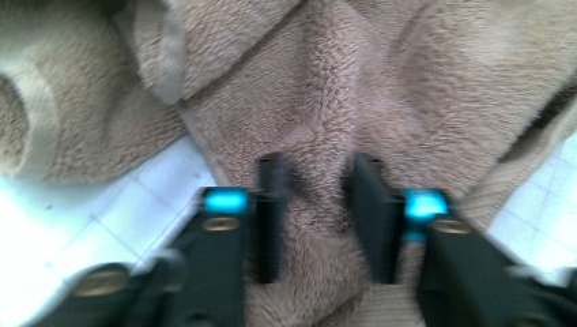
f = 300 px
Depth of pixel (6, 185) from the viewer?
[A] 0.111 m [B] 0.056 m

[A]

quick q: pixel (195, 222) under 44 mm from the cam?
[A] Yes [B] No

[B]

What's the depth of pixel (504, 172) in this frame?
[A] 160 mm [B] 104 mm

[B]

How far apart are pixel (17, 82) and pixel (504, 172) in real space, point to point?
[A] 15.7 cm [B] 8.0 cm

[A]

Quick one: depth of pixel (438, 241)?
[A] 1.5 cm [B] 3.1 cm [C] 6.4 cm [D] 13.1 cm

[C]

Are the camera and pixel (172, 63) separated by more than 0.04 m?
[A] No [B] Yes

[B]

